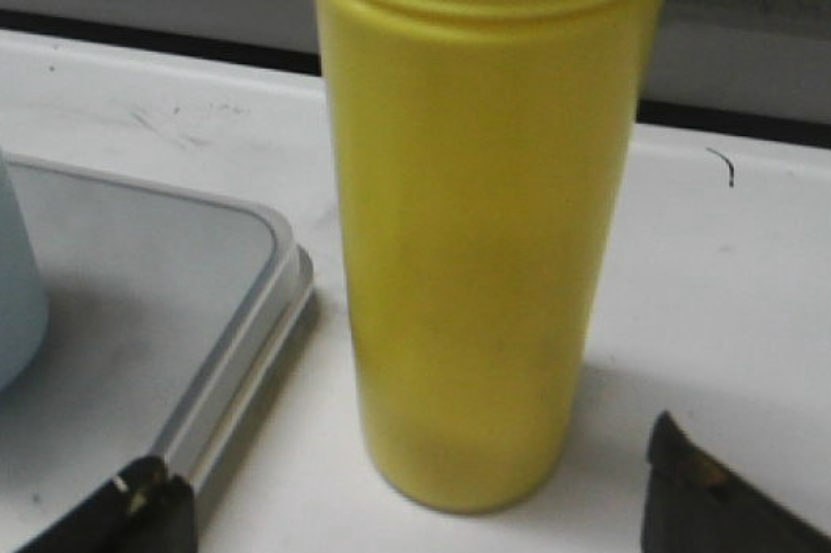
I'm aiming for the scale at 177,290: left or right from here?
Hmm, left.
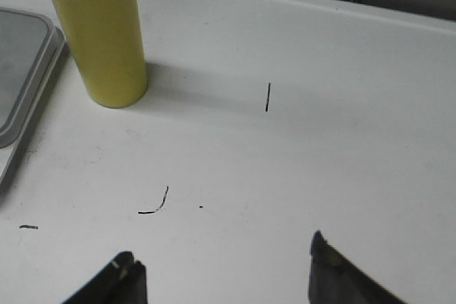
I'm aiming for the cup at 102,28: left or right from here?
Hmm, left.
